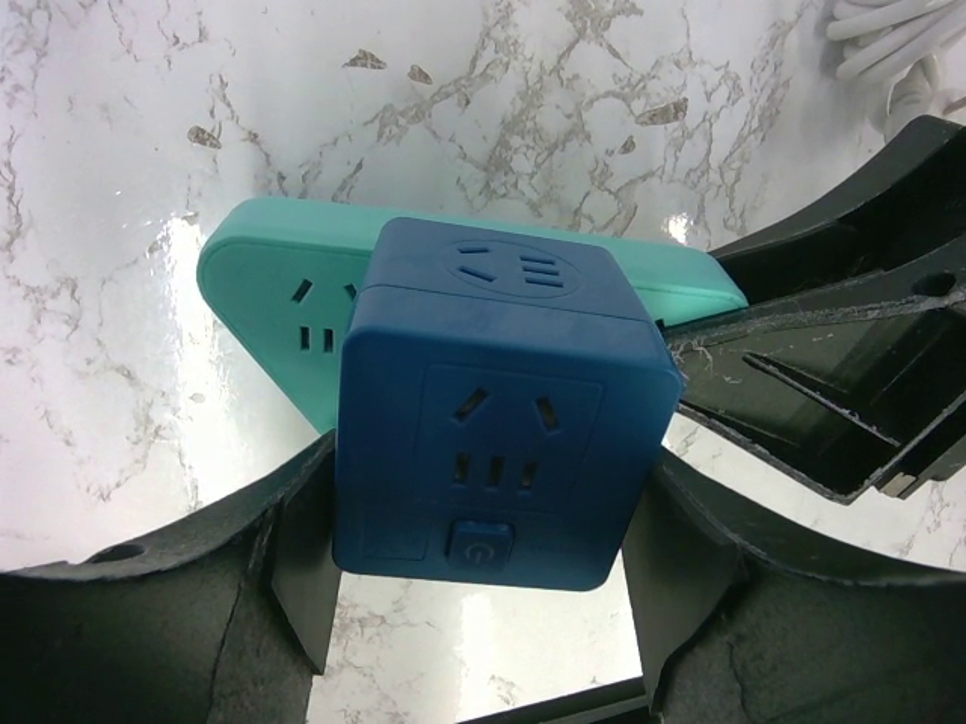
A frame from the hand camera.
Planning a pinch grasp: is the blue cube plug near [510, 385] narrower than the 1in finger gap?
no
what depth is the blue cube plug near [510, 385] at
Around 101mm.
